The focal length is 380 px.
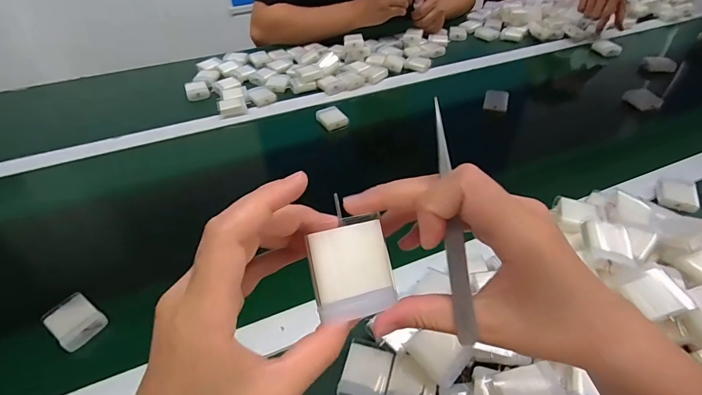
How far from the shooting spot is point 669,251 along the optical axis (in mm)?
390

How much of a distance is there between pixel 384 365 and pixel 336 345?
18.5 cm

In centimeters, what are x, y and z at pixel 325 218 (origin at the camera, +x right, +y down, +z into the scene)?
(-1.3, 1.1, 19.7)

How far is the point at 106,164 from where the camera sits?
155.3 cm

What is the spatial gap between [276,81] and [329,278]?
2.147 feet

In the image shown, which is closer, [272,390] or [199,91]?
[272,390]

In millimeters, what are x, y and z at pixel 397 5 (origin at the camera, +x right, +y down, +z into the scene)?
(107, -436, 860)

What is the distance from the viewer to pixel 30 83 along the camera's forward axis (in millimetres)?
1255

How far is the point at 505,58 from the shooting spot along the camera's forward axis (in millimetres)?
937

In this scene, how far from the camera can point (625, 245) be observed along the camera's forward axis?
14.42 inches

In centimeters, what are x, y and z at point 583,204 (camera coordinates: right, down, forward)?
(26.8, 0.8, 43.4)

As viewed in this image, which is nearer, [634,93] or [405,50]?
[634,93]

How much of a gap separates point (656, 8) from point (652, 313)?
1.03m

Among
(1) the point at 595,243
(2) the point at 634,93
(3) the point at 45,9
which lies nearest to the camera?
(1) the point at 595,243

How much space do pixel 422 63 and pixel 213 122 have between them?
1.474 feet

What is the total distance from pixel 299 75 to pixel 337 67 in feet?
0.28

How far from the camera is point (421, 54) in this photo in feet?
2.84

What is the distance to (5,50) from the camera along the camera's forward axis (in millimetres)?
1191

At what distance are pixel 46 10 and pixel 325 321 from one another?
1576mm

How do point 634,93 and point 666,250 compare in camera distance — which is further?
point 634,93

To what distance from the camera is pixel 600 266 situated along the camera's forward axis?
1.179 feet

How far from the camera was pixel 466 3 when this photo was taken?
3.667ft

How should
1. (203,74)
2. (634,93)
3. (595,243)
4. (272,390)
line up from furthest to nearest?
(203,74), (634,93), (595,243), (272,390)
